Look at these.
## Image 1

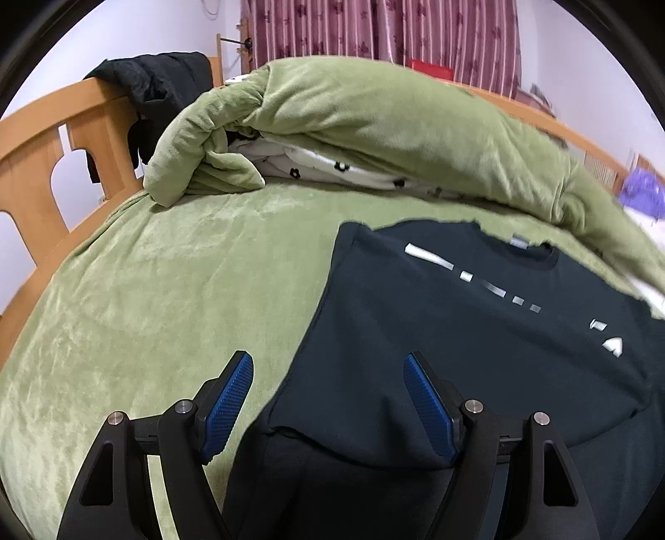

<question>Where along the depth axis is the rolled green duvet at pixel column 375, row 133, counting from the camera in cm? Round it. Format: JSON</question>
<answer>{"answer_cm": 34}</answer>
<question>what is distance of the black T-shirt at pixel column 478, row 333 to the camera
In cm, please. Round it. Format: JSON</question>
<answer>{"answer_cm": 20}</answer>
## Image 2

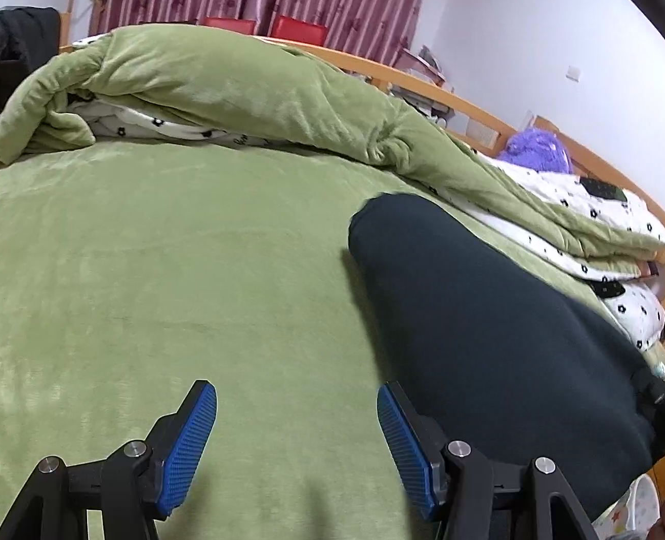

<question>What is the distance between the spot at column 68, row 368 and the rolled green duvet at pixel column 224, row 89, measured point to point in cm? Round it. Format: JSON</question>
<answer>{"answer_cm": 52}</answer>
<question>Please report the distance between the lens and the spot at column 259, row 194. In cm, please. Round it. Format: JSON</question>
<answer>{"answer_cm": 45}</answer>
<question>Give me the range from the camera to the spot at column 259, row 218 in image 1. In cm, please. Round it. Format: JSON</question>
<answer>{"answer_cm": 37}</answer>
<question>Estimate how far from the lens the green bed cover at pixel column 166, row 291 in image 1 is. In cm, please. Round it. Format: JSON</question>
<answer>{"answer_cm": 27}</answer>
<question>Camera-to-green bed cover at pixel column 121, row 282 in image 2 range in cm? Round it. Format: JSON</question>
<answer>{"answer_cm": 25}</answer>
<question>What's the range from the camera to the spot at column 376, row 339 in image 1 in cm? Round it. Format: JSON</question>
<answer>{"answer_cm": 20}</answer>
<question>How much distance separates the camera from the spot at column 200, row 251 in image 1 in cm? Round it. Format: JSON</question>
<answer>{"answer_cm": 32}</answer>
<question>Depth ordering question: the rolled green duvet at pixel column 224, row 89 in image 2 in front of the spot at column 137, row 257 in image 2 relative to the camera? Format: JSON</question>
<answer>{"answer": false}</answer>
